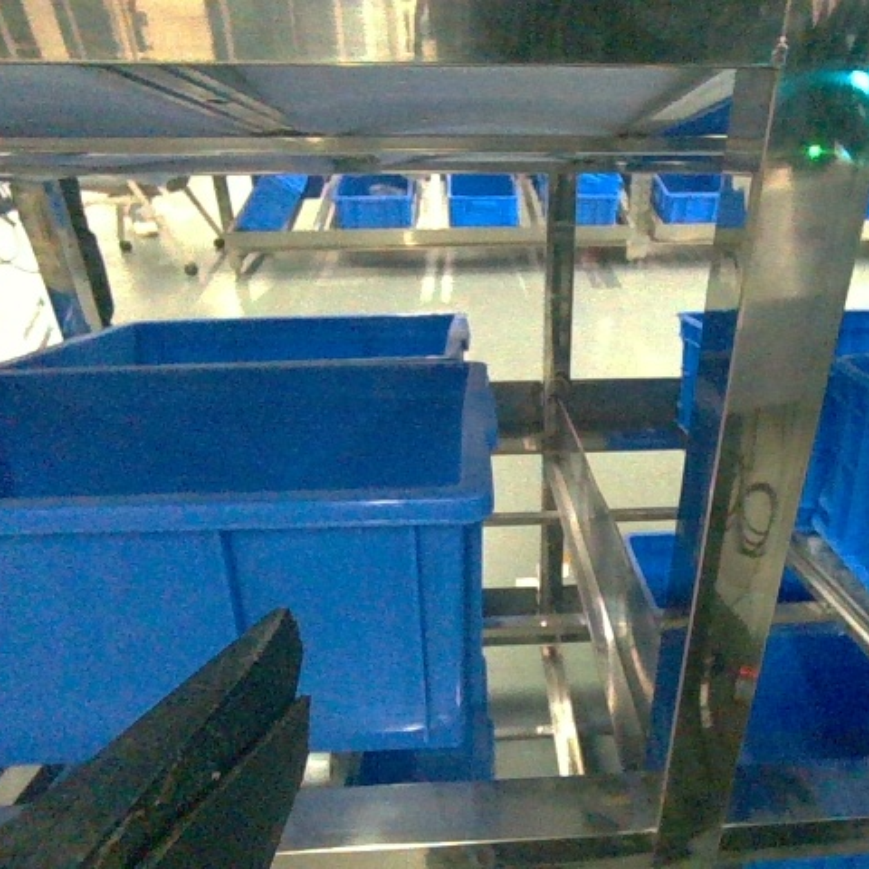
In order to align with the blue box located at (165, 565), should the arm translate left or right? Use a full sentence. From the hand's current position, the blue box located at (165, 565) is to the left.
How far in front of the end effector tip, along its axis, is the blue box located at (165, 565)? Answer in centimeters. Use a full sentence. In the gripper's forward direction, the gap from the tips to the blue box located at (165, 565) measures 22.5cm.
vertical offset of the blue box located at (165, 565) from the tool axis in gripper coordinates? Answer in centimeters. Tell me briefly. It's 17.5cm down.
